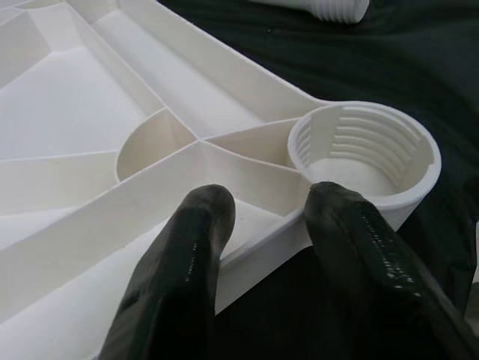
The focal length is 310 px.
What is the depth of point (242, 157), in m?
0.122
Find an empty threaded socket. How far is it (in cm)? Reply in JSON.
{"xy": [366, 157], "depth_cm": 13.3}
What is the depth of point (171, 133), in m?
0.144
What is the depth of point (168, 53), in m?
0.222
